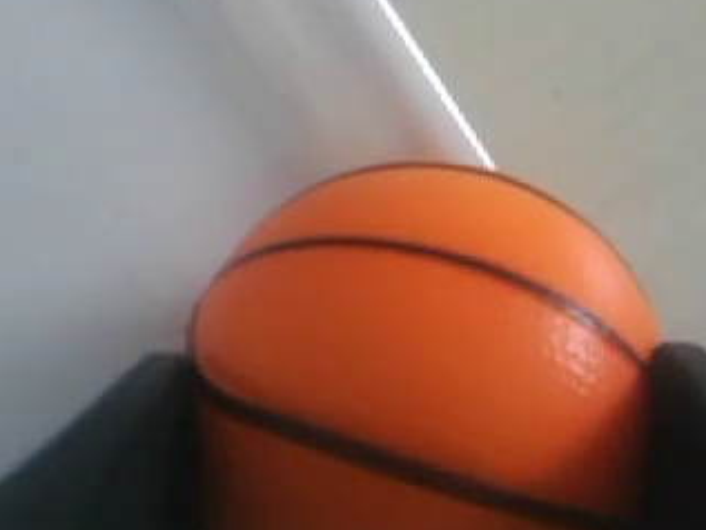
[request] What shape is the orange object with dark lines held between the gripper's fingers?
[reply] Round, like a ball
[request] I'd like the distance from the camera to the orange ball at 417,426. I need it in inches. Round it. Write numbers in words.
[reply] Four inches
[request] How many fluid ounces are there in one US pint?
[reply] 16 fluid ounces
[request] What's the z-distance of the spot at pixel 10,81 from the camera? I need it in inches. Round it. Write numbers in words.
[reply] Six inches
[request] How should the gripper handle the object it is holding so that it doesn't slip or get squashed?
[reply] Grip it evenly on opposite sides with gentle, steady pressure so it neither slips out nor gets squashed.
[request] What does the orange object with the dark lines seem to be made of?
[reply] It seems to be made of smooth, slightly shiny rubber, foam or soft plastic.
